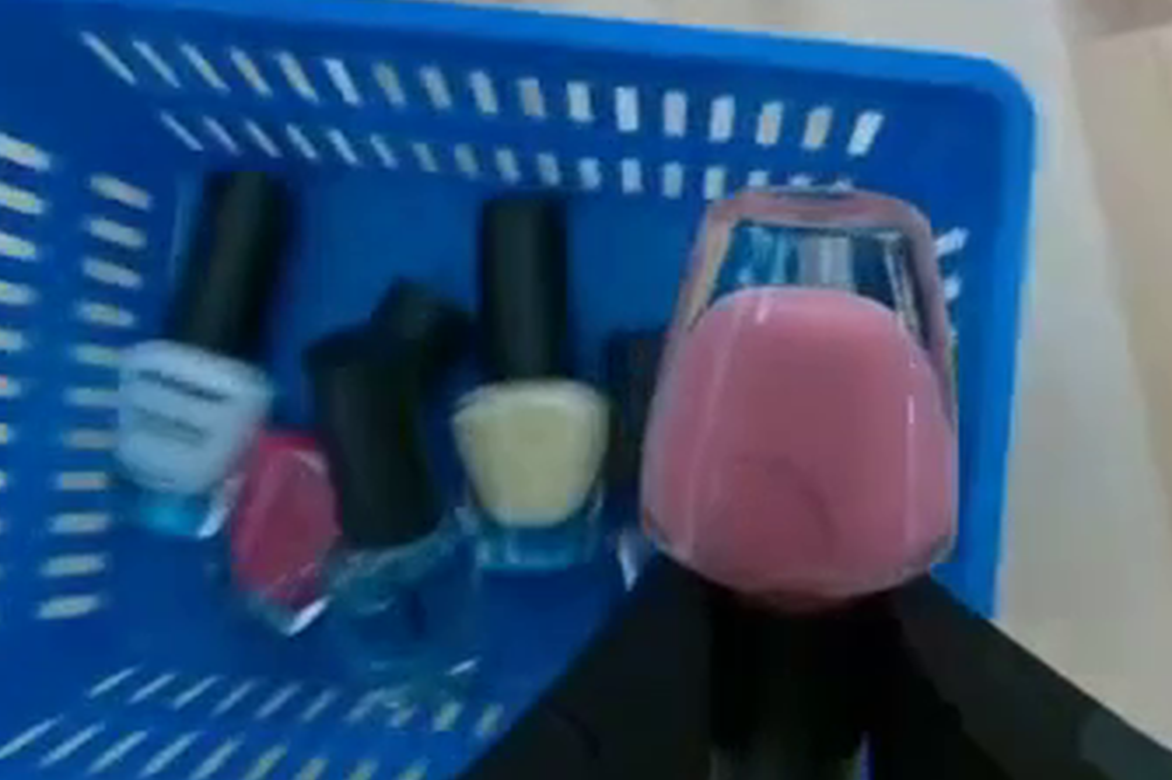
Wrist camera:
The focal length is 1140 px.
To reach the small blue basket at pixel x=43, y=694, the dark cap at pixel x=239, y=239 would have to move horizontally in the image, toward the left.
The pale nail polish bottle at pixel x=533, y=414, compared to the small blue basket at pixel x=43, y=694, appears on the right side in the image.
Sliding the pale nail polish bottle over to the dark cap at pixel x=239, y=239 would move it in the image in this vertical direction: up.
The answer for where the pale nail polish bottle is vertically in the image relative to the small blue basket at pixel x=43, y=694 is up.
